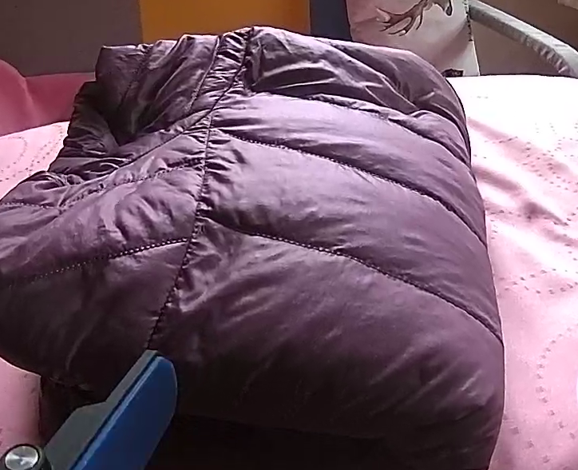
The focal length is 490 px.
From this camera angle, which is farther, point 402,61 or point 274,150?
point 402,61

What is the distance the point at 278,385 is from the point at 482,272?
0.375 ft

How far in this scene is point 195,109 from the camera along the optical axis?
0.898 ft

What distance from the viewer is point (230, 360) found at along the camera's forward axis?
6.17 inches

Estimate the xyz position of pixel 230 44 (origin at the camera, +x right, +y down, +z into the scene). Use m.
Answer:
(-0.044, -0.129, 0.321)

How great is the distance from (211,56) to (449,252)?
0.198m

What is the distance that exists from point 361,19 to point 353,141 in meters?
0.925

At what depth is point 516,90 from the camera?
0.564 metres

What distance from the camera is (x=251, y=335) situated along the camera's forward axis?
16.0 centimetres

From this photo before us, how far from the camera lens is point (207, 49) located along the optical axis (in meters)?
0.304

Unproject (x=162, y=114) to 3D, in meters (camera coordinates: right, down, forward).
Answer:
(-0.074, -0.067, 0.270)

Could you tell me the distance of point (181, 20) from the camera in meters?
1.053

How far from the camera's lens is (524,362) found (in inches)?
10.10

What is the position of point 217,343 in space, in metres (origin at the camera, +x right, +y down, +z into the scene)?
(-0.024, 0.035, 0.159)

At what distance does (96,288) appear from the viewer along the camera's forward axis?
6.43 inches

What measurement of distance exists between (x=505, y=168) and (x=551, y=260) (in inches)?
4.93

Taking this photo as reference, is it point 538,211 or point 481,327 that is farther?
point 538,211

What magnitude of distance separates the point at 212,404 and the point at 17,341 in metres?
0.075

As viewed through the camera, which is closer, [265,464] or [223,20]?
[265,464]

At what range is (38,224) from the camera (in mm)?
174

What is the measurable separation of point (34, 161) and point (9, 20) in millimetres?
770

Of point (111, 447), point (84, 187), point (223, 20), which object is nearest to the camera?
point (111, 447)

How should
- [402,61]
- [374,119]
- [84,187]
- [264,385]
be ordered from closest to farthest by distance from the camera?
1. [264,385]
2. [84,187]
3. [374,119]
4. [402,61]
